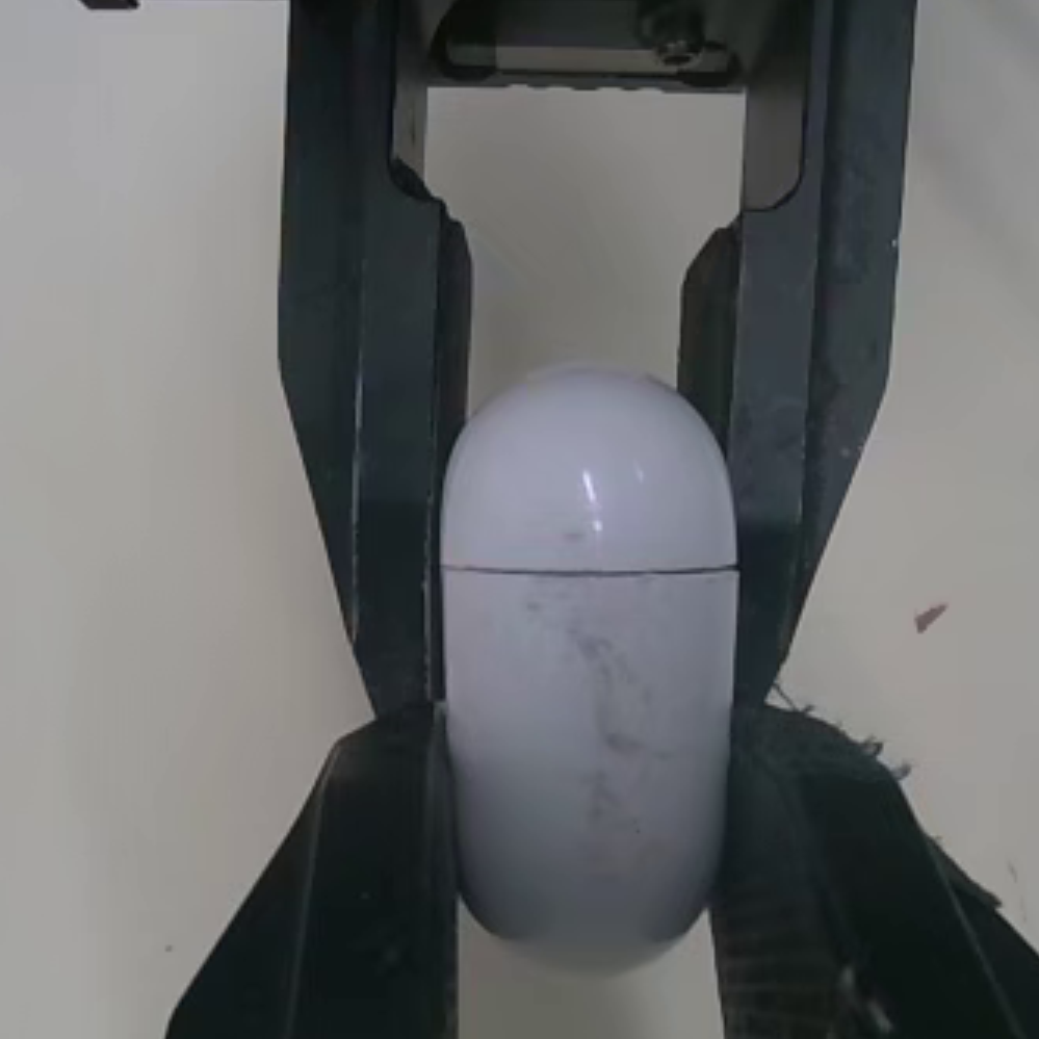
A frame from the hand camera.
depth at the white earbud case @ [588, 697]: 80 mm.
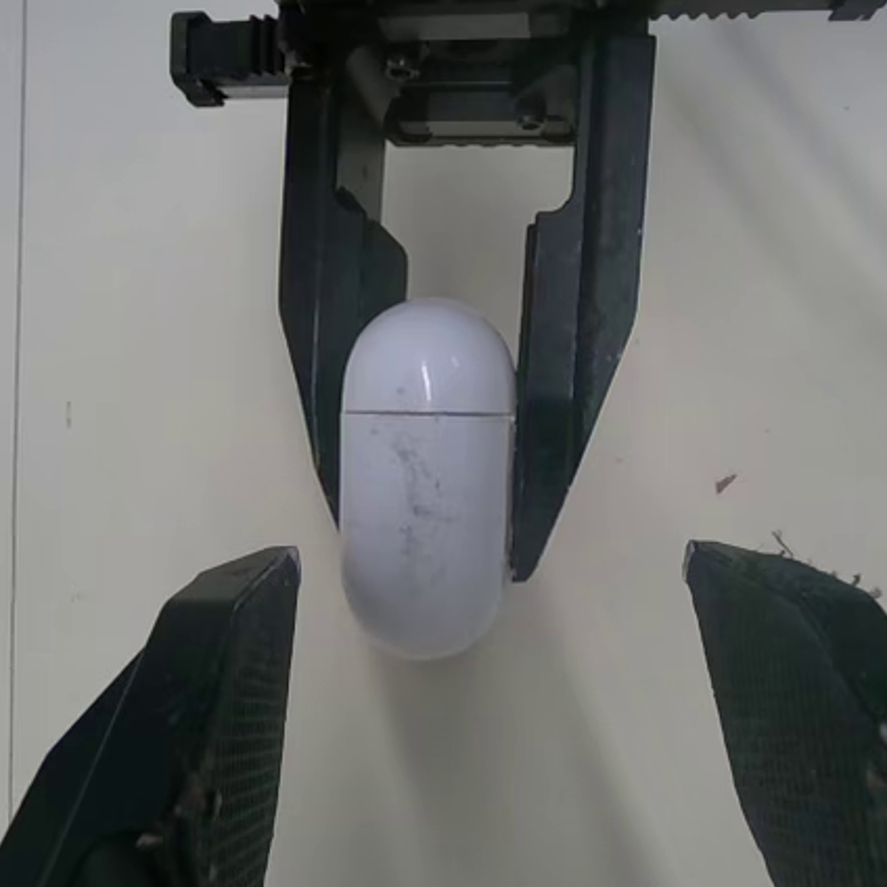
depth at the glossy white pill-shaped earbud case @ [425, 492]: 97 mm.
